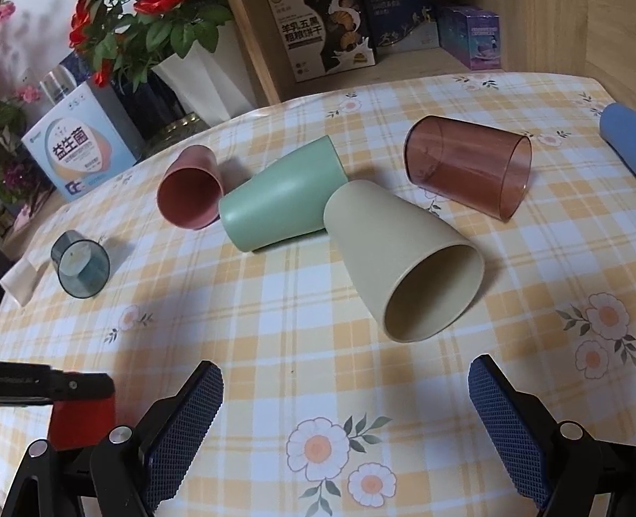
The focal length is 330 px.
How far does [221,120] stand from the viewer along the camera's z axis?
1.716 ft

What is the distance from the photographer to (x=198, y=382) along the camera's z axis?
9.4 centimetres

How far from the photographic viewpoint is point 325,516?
0.471 ft

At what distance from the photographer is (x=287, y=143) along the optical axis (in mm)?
412

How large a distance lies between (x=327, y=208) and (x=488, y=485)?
0.206 metres

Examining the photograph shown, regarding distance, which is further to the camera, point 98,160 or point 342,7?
point 98,160

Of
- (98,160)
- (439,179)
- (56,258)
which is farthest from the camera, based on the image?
(98,160)

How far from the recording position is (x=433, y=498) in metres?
0.135

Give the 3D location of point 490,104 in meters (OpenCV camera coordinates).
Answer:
(0.224, -0.209, 0.366)

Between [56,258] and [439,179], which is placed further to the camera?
[56,258]

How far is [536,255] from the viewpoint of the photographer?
8.27 inches

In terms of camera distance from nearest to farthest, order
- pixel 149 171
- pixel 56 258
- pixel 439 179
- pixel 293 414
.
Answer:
pixel 293 414 → pixel 439 179 → pixel 56 258 → pixel 149 171

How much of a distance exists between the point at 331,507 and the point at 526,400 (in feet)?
0.436

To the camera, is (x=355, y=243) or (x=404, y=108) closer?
(x=355, y=243)

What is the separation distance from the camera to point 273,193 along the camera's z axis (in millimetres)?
251

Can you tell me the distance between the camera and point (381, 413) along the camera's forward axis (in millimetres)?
176

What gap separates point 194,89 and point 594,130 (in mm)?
579

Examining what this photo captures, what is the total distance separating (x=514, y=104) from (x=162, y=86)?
28.75 inches

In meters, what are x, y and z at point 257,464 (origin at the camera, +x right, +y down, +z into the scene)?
(-0.040, 0.125, 0.174)

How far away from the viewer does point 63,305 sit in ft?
1.150

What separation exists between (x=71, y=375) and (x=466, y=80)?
23.07 inches

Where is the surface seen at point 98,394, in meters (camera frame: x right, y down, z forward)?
(-0.158, 0.092, 0.183)

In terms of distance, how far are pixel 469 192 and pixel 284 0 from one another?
1.820ft
